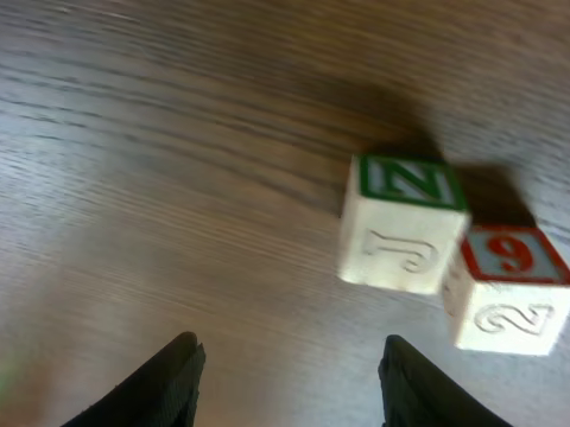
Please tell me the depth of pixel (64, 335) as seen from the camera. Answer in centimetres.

20.7 centimetres.

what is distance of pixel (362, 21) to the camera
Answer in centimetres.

10.4 centimetres.

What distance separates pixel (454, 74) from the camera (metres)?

0.108 metres.

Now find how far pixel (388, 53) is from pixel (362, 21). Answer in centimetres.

1.1 centimetres.

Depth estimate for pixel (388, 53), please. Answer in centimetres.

10.7 centimetres.

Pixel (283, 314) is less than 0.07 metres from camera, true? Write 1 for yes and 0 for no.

0

